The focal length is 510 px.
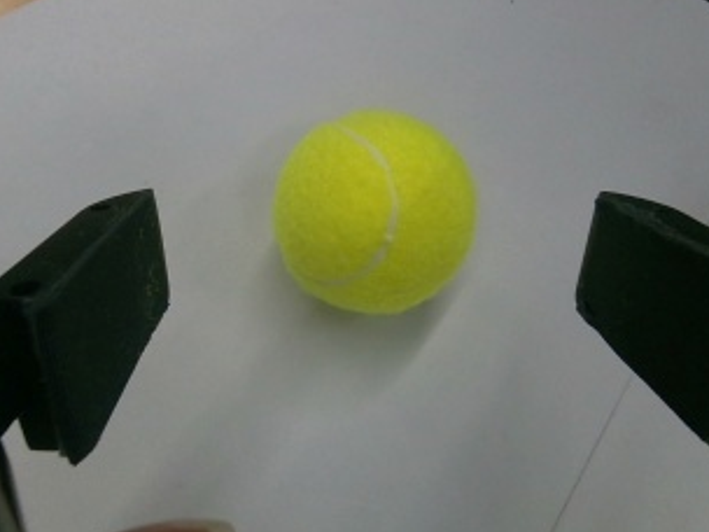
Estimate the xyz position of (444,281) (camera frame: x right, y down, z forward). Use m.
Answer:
(0.028, 0.005, 0.158)

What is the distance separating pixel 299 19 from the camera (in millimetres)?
249

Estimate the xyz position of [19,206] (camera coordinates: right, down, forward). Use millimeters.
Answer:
(-122, -22, 180)

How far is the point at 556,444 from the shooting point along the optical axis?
18.2 cm

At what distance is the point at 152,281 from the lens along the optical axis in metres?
0.094

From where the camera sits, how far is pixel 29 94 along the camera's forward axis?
0.201 metres

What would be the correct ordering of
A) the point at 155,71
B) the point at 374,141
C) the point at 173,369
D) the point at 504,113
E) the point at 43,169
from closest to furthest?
the point at 374,141
the point at 173,369
the point at 43,169
the point at 155,71
the point at 504,113

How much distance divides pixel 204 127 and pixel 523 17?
19.4cm

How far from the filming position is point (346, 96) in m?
0.233

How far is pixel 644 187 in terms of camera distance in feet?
0.806

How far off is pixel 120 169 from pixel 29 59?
0.230ft

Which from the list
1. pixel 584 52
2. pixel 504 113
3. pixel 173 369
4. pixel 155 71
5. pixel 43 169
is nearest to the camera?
pixel 173 369

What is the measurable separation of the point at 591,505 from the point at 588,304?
0.112 metres

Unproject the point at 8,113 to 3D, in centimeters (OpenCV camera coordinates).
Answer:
(-13.8, -6.1, 19.6)

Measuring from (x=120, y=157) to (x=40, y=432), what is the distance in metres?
0.150

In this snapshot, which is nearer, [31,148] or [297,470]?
[297,470]

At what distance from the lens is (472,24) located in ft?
0.898

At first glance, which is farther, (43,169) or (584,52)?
(584,52)

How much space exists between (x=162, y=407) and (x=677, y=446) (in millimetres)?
185

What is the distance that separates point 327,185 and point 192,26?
0.480 feet

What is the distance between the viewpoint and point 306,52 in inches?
9.45

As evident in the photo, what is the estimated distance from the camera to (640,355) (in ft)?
0.286

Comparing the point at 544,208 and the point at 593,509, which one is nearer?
the point at 593,509
